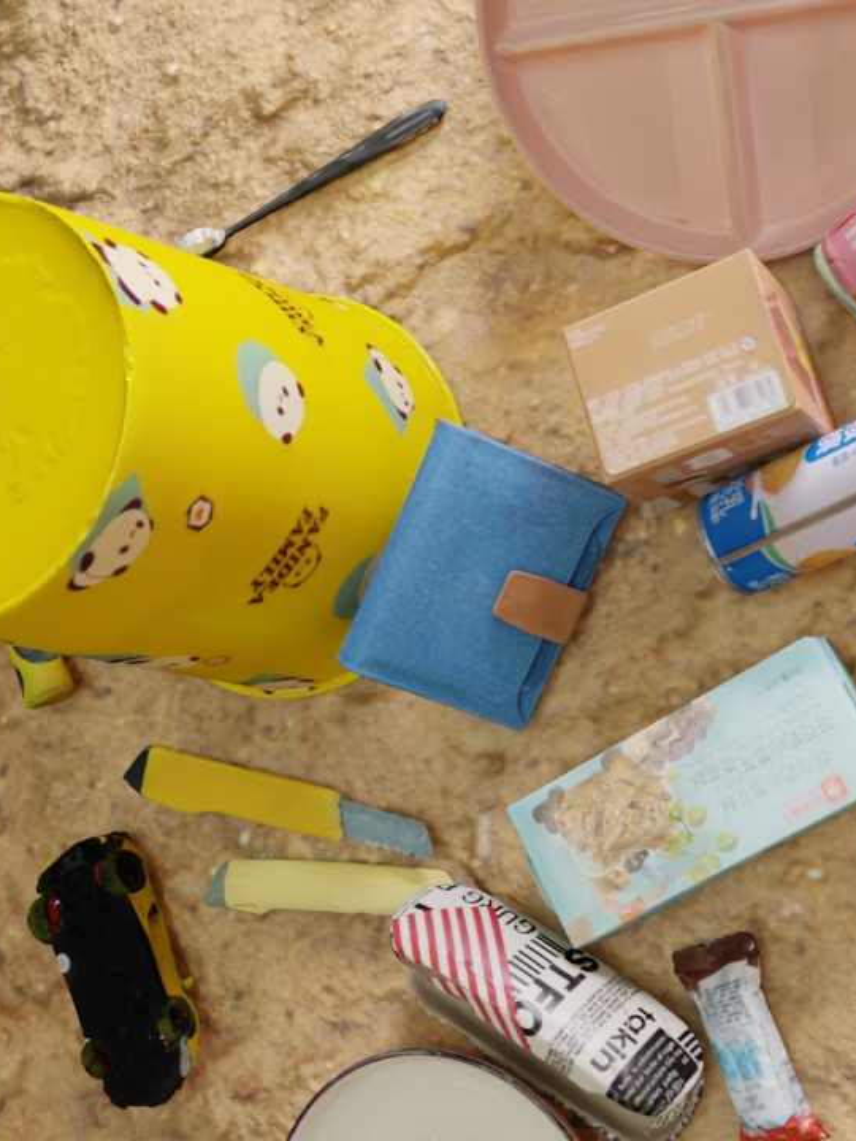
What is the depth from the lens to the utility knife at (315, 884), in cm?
77.3
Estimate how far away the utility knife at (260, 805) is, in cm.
79.4
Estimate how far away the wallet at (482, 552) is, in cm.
71.7
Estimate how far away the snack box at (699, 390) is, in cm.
67.2
